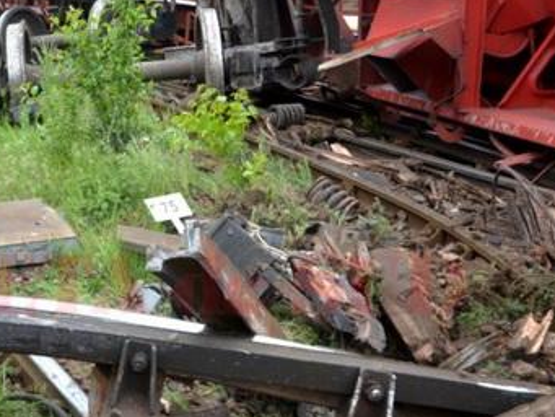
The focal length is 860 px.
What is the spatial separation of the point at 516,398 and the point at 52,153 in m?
3.90

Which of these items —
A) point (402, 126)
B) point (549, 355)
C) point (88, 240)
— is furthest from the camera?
point (402, 126)

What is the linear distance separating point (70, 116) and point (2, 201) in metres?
0.86

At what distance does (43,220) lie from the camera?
15.1 feet

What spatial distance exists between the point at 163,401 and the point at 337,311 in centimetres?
77

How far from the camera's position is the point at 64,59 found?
19.9 feet

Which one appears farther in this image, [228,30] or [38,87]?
[228,30]

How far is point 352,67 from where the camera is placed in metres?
7.39

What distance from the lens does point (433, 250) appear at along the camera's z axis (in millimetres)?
4587

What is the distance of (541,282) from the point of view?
3960 mm

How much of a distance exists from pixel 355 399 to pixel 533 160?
3.72m

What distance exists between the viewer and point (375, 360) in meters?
2.62

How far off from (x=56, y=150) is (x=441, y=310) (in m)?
3.19

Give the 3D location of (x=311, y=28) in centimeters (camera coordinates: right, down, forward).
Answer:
(30, -166, 806)

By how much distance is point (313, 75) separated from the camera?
801cm

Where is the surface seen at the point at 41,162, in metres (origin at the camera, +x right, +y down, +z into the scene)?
(-1.60, -0.32, 5.72)

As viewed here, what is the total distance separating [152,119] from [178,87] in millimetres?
3408

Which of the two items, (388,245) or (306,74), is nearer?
(388,245)

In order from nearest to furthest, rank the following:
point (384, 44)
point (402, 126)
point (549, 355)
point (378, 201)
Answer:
point (549, 355) → point (378, 201) → point (384, 44) → point (402, 126)

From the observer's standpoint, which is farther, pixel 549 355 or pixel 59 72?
pixel 59 72

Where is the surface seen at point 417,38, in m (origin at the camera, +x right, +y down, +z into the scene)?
(0.98, -1.21, 6.34)

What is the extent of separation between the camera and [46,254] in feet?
14.1

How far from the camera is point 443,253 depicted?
450 cm
